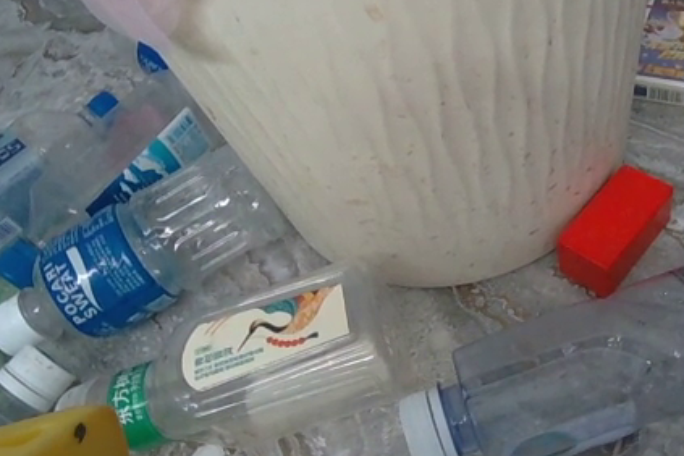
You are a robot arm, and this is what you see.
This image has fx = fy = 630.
Question: In the camera image, which way does the gripper travel when it goes straight from the white cap at pixel [427, 432] over to the red block at pixel [616, 230]: left or right?
Answer: Right.

Question: Trimming a strip off just one side edge, which side, right or left, would you crop to cut out the white cap at pixel [427, 432] but keep the red block at pixel [616, 230]?
Answer: Left.

